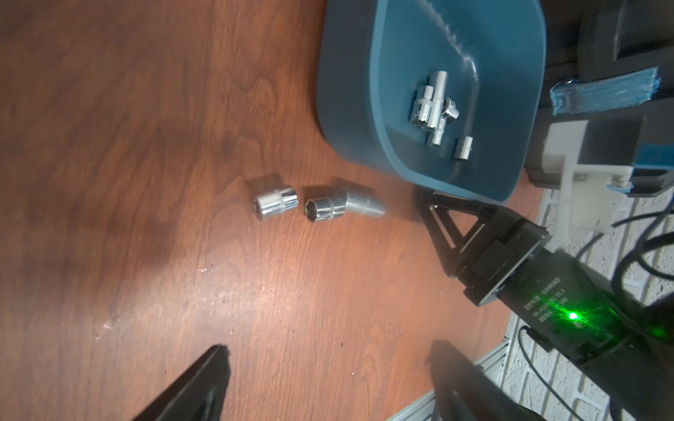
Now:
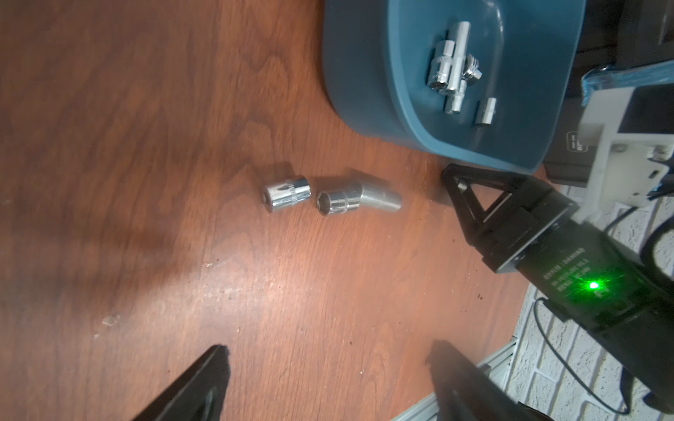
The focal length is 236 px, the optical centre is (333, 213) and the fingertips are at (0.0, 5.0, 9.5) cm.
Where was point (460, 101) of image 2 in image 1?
[439, 136]
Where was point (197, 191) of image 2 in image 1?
[192, 202]
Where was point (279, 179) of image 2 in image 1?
[268, 189]
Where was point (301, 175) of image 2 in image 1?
[289, 185]
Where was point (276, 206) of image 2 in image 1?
[265, 214]
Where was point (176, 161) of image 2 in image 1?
[172, 175]
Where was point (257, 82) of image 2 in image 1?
[246, 101]
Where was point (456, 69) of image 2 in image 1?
[435, 110]
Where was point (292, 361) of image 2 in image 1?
[285, 362]
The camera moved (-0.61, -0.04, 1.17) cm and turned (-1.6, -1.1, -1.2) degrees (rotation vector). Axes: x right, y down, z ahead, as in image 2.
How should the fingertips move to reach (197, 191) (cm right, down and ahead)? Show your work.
In image 1: (192, 202)
Lens distortion: small
With the camera's turn undone = (192, 202) rotated by (1.6, 1.1, 1.2) degrees = (198, 193)
Shift in y = 193 - 191 = 2 px, too small to triangulate
Depth ≈ 12.0 cm
Right of the camera = (x - centre x) * depth / focal length = (197 - 333) * 12.0 / 236 = -6.9 cm
Down from the camera = (y - centre y) * depth / focal length = (191 - 213) * 12.0 / 236 = -1.1 cm
From the fingertips = (right, down, depth) - fingertips = (-6.9, -1.1, 12.0) - (0.0, 5.0, 9.5) = (-6.9, -6.1, 2.5) cm
If I closed now, would that point be between the fingertips? no
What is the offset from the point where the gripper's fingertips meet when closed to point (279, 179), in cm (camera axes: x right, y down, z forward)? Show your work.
In image 1: (268, 189)
Lens distortion: small
With the camera's turn undone = (268, 189) rotated by (1.6, 1.1, 1.2) degrees = (273, 181)
Shift in x = 273 - 279 = -6 px, too small to triangulate
Depth ≈ 14.5 cm
Right of the camera ≈ -3.3 cm
Down from the camera ≈ -1.9 cm
From the fingertips = (right, down, depth) - fingertips = (-3.3, -1.9, 14.5) - (0.0, 5.0, 9.5) = (-3.3, -6.9, 5.0) cm
If I closed now, would that point be between the fingertips? no
